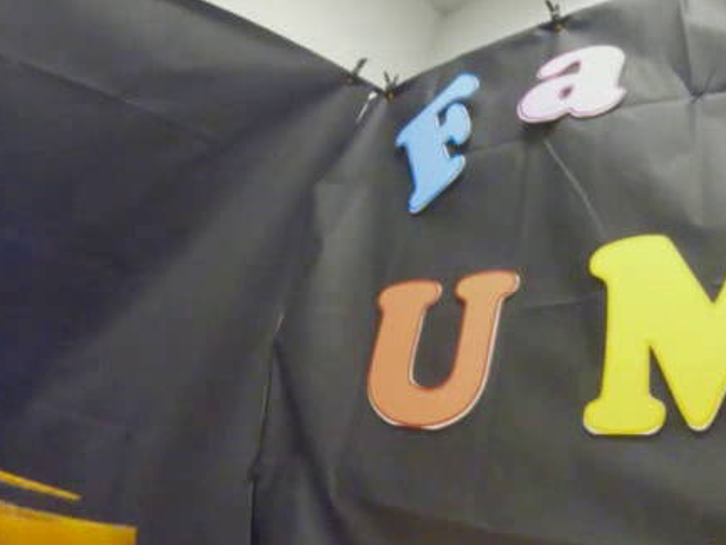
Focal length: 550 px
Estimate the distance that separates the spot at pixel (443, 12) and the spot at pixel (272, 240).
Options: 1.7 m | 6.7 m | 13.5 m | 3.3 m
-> 1.7 m
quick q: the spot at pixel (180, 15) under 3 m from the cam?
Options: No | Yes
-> Yes
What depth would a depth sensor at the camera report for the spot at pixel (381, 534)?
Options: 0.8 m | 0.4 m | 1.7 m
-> 0.8 m
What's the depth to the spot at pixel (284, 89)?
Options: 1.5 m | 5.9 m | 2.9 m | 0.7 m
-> 1.5 m
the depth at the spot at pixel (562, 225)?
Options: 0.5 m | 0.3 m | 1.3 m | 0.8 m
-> 0.8 m
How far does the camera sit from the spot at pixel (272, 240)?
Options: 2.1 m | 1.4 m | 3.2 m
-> 1.4 m
